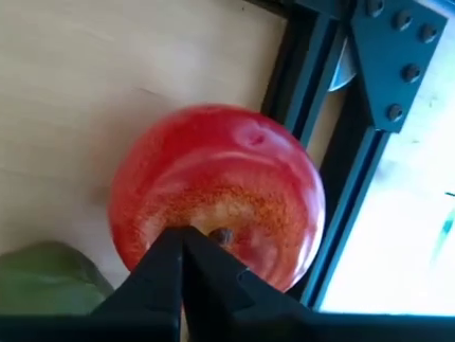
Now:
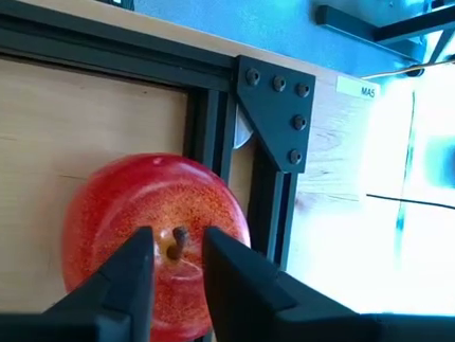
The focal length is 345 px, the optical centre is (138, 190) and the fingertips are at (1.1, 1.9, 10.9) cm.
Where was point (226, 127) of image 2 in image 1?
[327, 64]
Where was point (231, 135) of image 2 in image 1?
[330, 74]
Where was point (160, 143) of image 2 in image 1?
[245, 73]
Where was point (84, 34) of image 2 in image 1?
out of view
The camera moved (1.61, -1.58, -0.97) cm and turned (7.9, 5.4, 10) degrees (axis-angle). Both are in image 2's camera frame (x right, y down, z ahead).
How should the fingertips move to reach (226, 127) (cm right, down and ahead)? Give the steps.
In image 1: (327, 64)
Lens distortion: small
With the camera's turn undone = (327, 64) rotated by (-7.9, -5.4, -10) degrees = (261, 94)
Parallax in x = 261 - 226 = 35 px
Pixels from centre = 261 - 138 = 123 px
Depth = (focal length · move right - pixels from centre · move ahead) / parallax = (345 · 1.61 - 123 · (-0.97)) / 35 = (555.45 - (-119.31)) / 35 = 674.76 / 35 = 19.3 cm
Right of the camera = (x - centre x) · depth / focal length = (226 - 138) · 19.3 / 345 = 4.9 cm
Down from the camera = (y - centre y) · depth / focal length = (127 - 190) · 19.3 / 345 = -3.5 cm
Offset = (right, down, depth) - fingertips = (4.9, -3.5, 19.3) - (1.1, 1.9, 10.9) = (3.8, -5.4, 8.4) cm
Between the fingers? no
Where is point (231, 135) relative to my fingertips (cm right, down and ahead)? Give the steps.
In image 1: (330, 74)
Lens distortion: small
With the camera's turn undone = (330, 74) rotated by (-7.9, -5.4, -10) degrees = (266, 103)
Parallax in x = 266 - 231 = 35 px
Pixels from centre = 266 - 138 = 128 px
Depth = (focal length · move right - pixels from centre · move ahead) / parallax = (345 · 1.61 - 128 · (-0.97)) / 35 = (555.45 - (-124.16)) / 35 = 679.61 / 35 = 19.4 cm
Right of the camera = (x - centre x) · depth / focal length = (231 - 138) · 19.4 / 345 = 5.2 cm
Down from the camera = (y - centre y) · depth / focal length = (135 - 190) · 19.4 / 345 = -3.1 cm
Offset = (right, down, depth) - fingertips = (5.2, -3.1, 19.4) - (1.1, 1.9, 10.9) = (4.1, -5.0, 8.5) cm
Between the fingers? no
